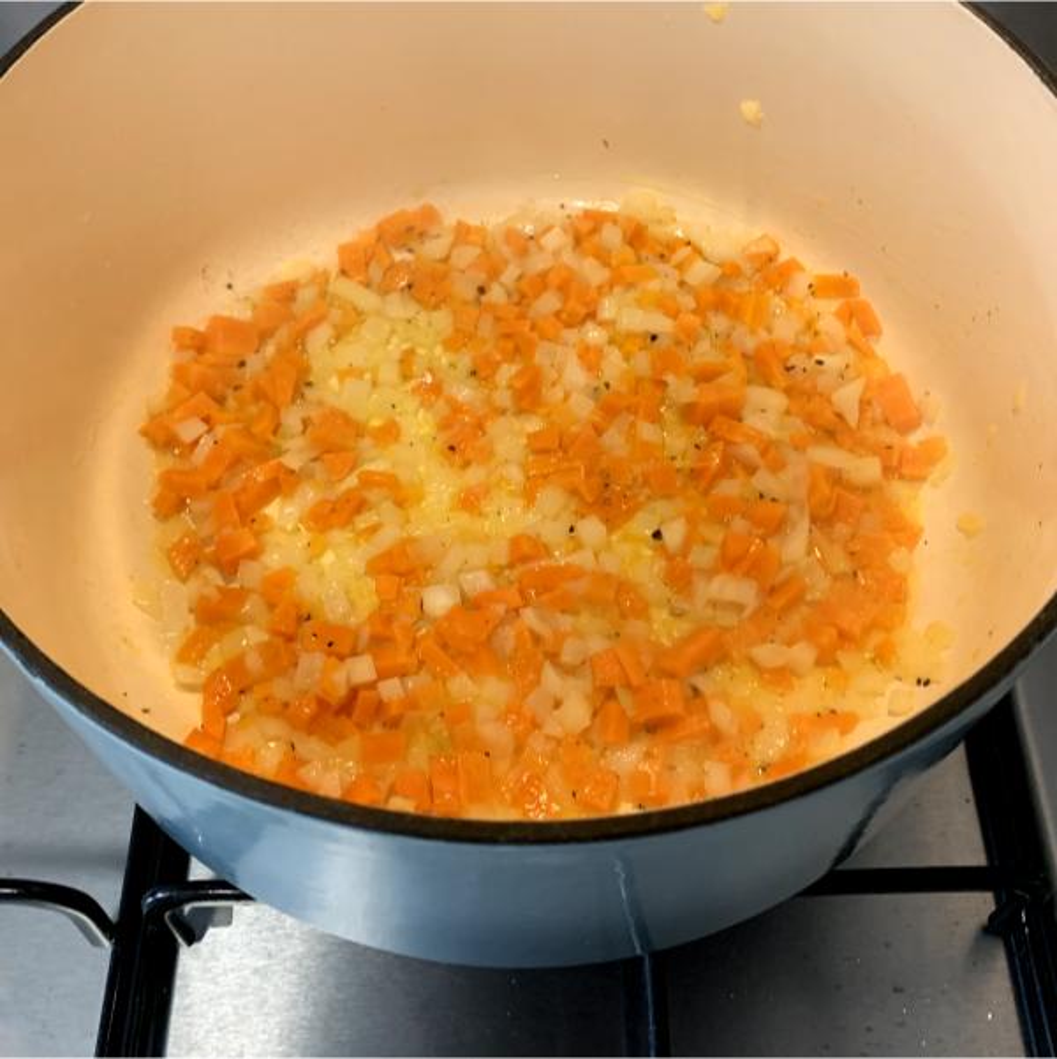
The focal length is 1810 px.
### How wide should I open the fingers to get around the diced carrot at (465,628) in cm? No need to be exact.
approx. 1 centimetre

